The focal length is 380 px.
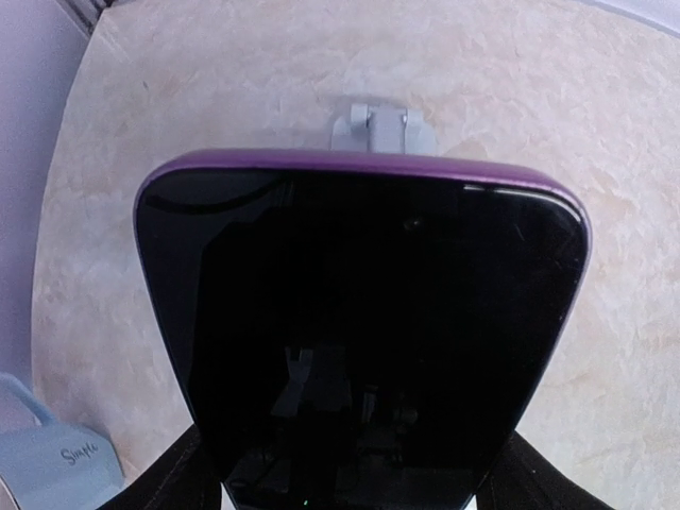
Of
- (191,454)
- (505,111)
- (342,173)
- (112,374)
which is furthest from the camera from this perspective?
(505,111)

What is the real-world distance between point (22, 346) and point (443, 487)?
32.7cm

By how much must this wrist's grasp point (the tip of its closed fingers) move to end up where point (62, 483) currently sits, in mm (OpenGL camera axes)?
(-152, -73, -42)

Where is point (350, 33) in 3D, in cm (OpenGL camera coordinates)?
(0.7, 17.1, -25.5)

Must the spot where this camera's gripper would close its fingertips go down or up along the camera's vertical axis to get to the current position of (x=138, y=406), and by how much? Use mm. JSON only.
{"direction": "down", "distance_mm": 51}

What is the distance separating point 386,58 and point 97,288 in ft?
0.876

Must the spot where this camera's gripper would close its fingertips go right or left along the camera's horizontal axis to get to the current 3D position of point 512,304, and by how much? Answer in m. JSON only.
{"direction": "right", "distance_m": 0.025}

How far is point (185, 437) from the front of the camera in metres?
0.081

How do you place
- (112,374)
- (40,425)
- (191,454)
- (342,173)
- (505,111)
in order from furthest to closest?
(505,111), (112,374), (40,425), (191,454), (342,173)

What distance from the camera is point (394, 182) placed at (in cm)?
4.9

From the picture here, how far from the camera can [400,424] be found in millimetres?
67

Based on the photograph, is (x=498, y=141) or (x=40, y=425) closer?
(x=40, y=425)

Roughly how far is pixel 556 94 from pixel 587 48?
0.080 meters

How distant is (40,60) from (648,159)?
1.868 feet

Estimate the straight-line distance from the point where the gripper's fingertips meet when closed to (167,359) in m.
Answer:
0.169

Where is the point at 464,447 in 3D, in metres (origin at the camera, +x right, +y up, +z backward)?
(0.026, -0.041, -0.069)

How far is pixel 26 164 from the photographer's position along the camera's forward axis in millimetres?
257

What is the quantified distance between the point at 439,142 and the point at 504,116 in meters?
0.057

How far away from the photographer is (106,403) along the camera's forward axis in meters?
0.214

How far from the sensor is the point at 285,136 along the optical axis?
24.1 cm

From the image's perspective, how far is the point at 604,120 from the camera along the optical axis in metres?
0.239

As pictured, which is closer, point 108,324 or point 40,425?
point 40,425

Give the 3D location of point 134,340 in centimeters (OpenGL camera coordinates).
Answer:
(-13.8, -5.7, -22.1)

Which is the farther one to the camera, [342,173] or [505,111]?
[505,111]

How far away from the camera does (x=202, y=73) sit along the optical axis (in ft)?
0.829

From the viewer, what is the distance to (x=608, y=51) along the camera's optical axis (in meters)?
0.251

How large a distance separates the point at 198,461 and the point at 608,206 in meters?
0.289
